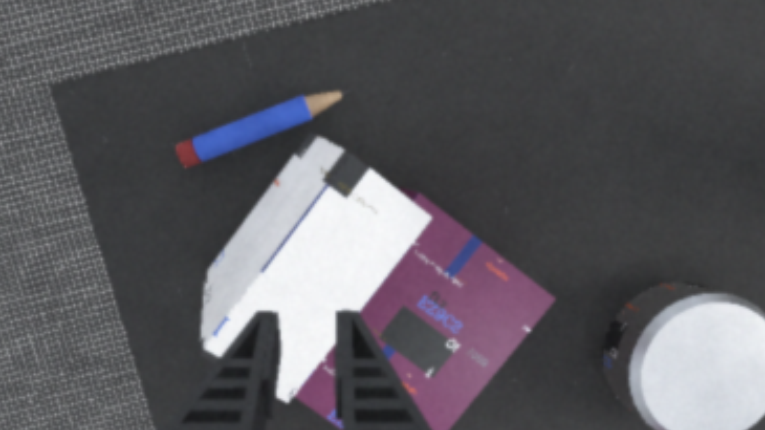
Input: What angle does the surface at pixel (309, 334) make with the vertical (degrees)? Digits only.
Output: 76
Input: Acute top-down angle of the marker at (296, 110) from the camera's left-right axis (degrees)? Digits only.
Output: 21
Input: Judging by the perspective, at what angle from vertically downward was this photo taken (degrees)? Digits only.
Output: 9
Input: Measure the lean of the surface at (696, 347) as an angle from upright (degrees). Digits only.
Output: 90
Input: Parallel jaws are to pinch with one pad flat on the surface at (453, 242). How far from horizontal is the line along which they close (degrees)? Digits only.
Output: 90
